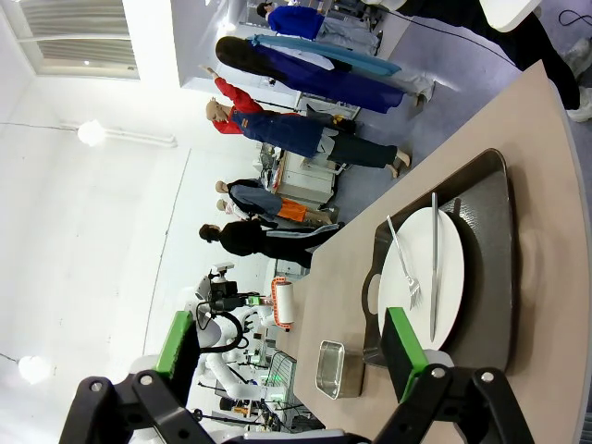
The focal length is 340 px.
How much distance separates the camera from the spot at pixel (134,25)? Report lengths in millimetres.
2487 mm
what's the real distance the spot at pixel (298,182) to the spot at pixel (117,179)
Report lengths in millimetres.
2800 mm
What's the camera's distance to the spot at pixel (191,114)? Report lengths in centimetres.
426.2 cm
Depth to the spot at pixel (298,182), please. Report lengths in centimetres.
401.0 cm
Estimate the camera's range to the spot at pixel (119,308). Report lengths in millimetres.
4229 mm
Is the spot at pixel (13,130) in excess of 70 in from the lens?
Yep
